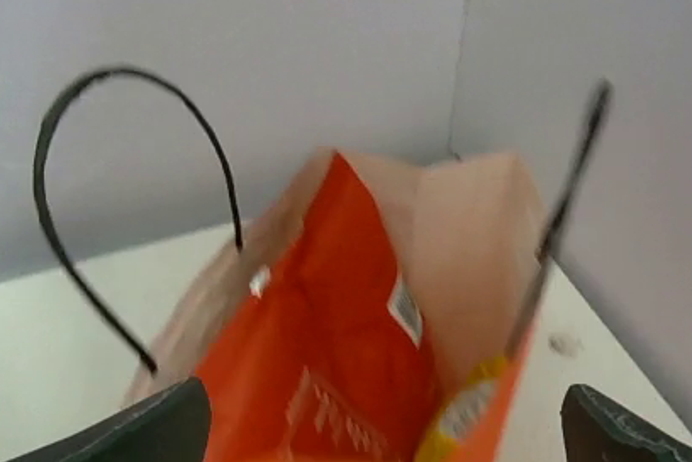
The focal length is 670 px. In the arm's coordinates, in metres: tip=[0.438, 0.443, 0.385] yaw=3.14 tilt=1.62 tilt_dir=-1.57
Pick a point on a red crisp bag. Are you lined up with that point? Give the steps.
Red crisp bag: at (316, 391)
Going straight down, the gripper lands: below the picture
Error right in the picture ~ -0.027 m
Error up in the picture ~ 0.088 m
Picture right, in the arm's axes = (cos(yaw), sin(yaw)) = (cos(3.14), sin(3.14)) = (-1.000, 0.002)
Picture up, in the arm's axes = (-sin(yaw), cos(yaw)) = (-0.002, -1.000)
Move = error right * picture right + error up * picture up = -0.027 * (-1.000, 0.002) + 0.088 * (-0.002, -1.000) = (0.027, -0.088) m
Goal = tip + move = (0.438, 0.443) + (0.027, -0.088) = (0.465, 0.355) m
Length of the move = sqrt(0.027**2 + (-0.088)**2) = 0.092 m
Lined up (within 0.02 m)? 0.092 >= 0.02, so no
